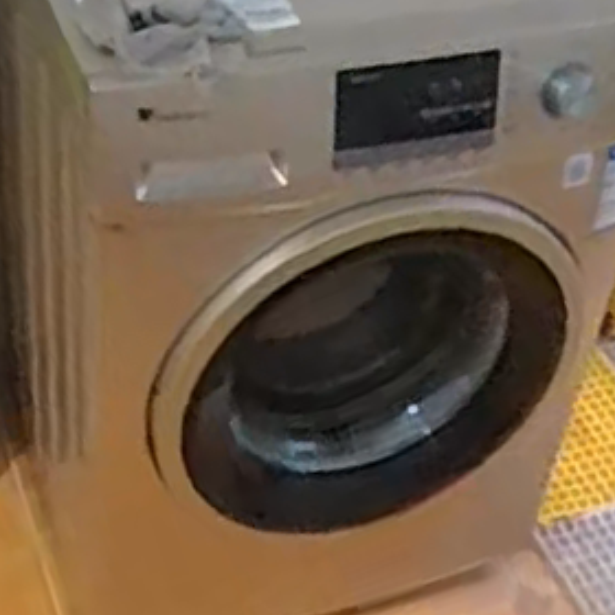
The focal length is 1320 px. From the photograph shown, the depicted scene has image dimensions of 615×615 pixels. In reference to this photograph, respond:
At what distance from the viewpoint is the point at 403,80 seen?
1.146m

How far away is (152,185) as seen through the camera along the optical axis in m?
1.133

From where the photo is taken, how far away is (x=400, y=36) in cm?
113.5

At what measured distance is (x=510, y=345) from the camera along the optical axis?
4.717 feet

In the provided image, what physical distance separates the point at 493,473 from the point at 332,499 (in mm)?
228

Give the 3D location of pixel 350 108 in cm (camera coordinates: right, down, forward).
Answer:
(3.7, -17.2, 113.8)

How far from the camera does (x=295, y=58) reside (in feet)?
3.638

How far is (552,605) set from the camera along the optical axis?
1.751 meters

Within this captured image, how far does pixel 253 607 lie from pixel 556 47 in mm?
792

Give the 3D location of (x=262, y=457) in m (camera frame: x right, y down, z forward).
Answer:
(-0.050, 0.164, 1.452)

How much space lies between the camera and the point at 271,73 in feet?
3.621

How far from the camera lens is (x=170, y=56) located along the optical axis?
3.518 ft

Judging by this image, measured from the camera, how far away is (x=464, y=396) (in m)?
1.472

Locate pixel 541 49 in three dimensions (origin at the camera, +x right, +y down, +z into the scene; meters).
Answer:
(0.209, -0.232, 1.193)
